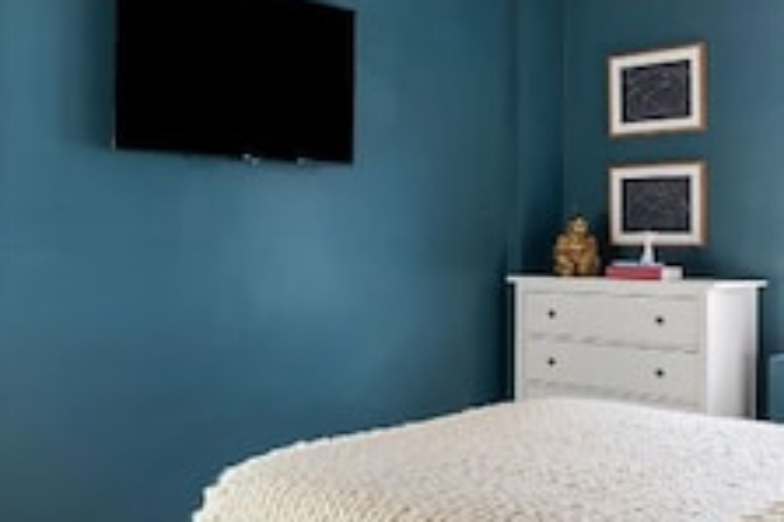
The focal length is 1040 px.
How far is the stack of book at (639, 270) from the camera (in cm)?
444.5
